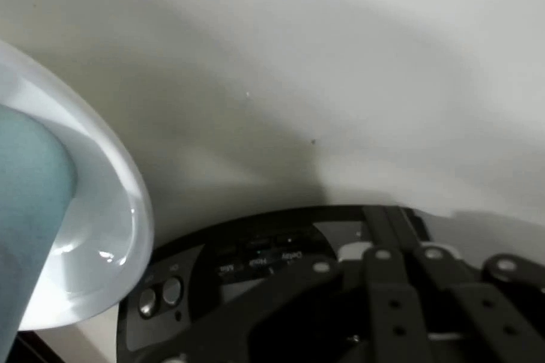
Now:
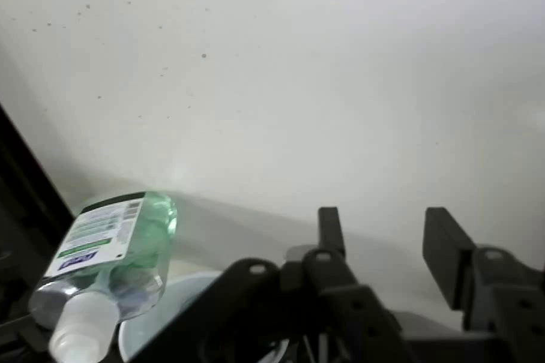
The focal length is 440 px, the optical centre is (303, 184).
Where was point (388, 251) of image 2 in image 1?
[424, 59]
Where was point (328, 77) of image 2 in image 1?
out of view
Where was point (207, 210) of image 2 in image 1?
out of view
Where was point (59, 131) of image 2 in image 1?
out of view
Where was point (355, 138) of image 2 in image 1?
out of view
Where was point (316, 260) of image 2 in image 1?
on the gripper
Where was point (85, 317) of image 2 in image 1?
out of view
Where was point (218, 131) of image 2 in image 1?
out of view
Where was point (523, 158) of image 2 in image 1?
out of view
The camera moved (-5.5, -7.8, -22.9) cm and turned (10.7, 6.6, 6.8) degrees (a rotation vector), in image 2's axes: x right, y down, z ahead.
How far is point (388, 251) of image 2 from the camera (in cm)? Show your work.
Match in image 1: (424, 59)
Lens distortion: small
Without the rotation = (424, 59) rotated by (-10.7, -6.6, -6.8) degrees = (358, 136)
Shift in y = 136 − 251 = -115 px
Pixels from centre = 136 − 184 = -48 px
Depth = (focal length × move down − pixels from centre × move ahead) / shift = (440 × (-7.8) − (-48) × (-22.9)) / (-115) = (-3432 − 1099.2) / (-115) = -4531.2 / (-115) = 39.4 cm
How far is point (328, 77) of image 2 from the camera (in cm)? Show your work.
Match in image 1: out of view, so can't triangulate
Estimated depth ≈ 31.6 cm
